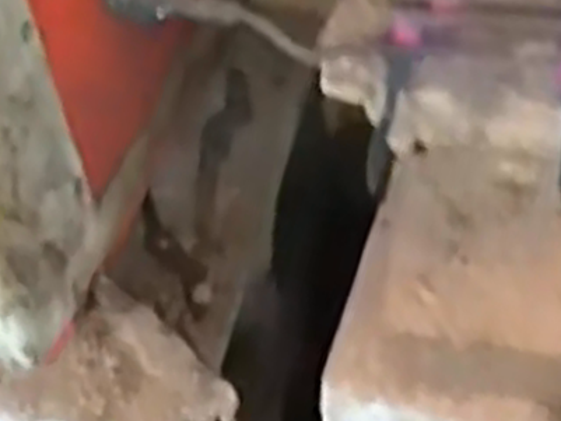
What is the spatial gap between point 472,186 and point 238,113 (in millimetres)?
268

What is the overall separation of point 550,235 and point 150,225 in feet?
0.952

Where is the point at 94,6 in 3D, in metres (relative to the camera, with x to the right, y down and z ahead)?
(-0.099, -0.108, 0.581)

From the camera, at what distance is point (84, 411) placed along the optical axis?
65.1 cm

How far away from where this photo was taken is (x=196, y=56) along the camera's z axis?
2.416ft

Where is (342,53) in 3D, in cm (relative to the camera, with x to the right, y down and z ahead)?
(3.1, -8.0, 56.0)

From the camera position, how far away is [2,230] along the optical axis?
539 mm

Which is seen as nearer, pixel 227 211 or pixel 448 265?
pixel 448 265

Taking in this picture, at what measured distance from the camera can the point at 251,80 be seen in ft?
2.649

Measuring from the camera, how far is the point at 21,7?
19.82 inches

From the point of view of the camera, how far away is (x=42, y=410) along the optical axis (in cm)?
65.1

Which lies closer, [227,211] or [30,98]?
[30,98]

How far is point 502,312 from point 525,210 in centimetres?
6.4

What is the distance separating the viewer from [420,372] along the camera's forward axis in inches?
21.46

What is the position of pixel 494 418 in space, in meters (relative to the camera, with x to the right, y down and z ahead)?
(0.108, 0.106, 0.546)

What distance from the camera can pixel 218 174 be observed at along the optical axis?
0.766m

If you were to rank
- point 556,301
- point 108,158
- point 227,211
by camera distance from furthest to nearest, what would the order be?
point 227,211
point 108,158
point 556,301

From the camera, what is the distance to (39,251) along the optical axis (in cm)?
57.9

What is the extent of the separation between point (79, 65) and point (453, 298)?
0.233 m

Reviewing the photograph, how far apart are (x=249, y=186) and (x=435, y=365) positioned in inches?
10.84

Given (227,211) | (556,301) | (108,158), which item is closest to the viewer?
(556,301)

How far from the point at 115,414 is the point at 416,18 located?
289mm
